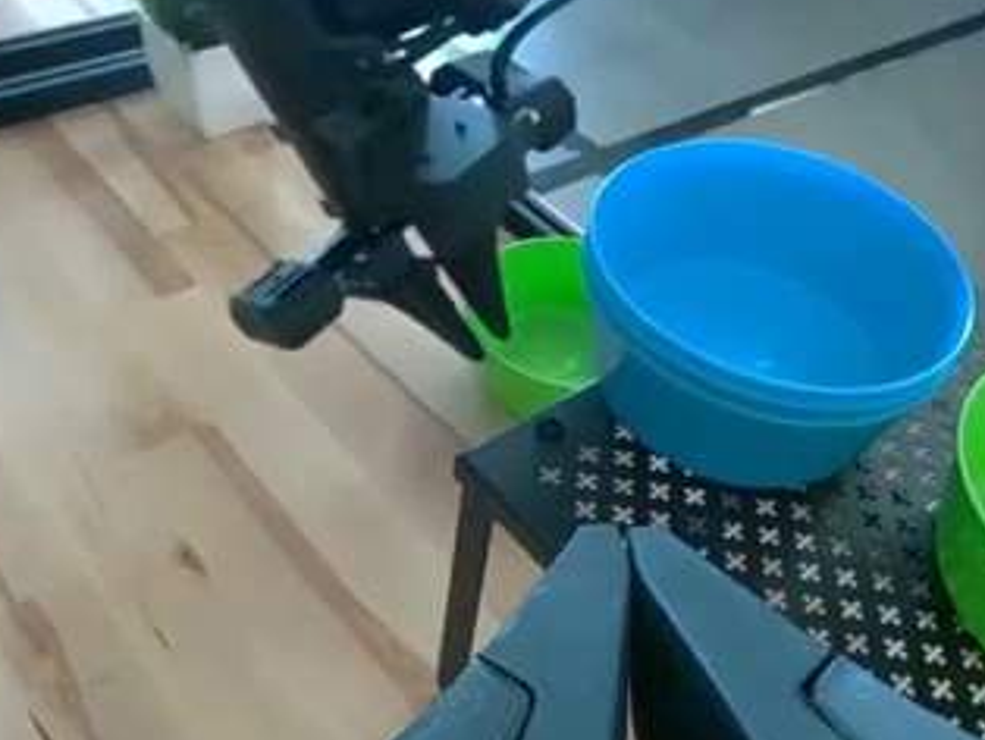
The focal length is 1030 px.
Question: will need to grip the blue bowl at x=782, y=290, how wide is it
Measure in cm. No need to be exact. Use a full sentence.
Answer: Width-wise, the blue bowl at x=782, y=290 comes in at 12 centimeters.

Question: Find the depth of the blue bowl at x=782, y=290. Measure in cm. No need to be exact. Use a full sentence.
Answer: The z-distance from the camera to the blue bowl at x=782, y=290 is 37 centimeters.

